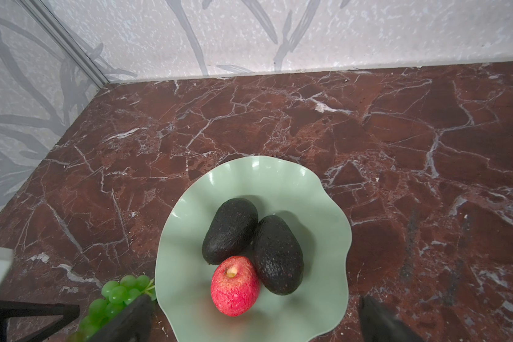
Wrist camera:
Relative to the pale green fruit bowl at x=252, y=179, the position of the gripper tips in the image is lower.
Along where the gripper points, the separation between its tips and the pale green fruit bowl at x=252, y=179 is 20.9cm.
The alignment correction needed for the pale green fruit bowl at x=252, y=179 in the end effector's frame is 0.4cm to the right and 3.9cm down.
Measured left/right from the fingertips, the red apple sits 1.5cm to the left.
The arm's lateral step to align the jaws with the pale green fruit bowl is 0.4cm to the right.
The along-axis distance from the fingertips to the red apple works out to 9.4cm.
